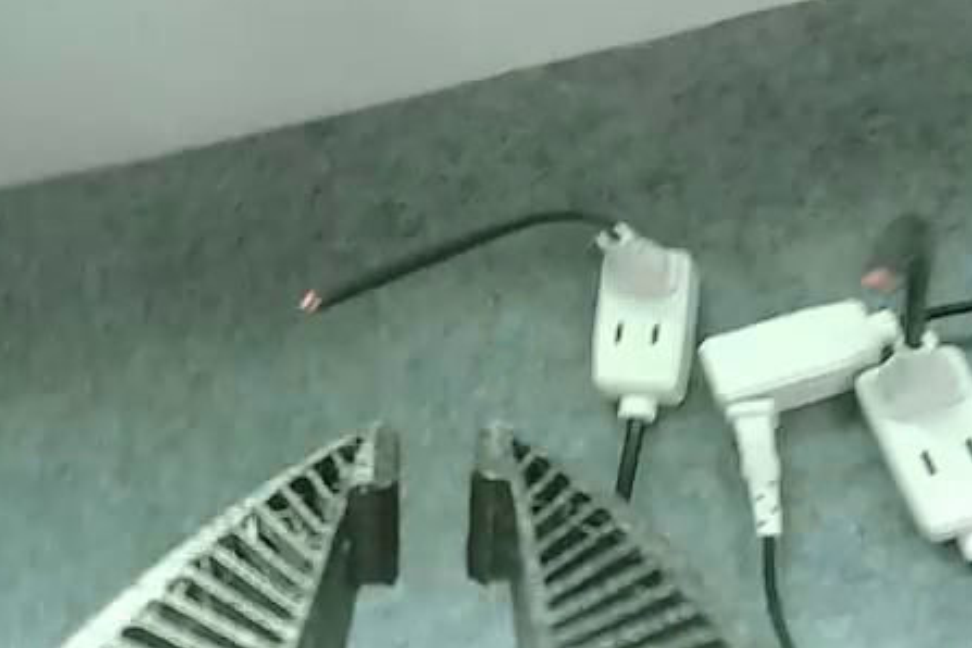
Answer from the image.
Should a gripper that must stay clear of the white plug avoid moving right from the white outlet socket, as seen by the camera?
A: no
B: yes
B
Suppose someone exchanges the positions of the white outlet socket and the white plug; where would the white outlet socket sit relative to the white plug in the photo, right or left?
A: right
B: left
A
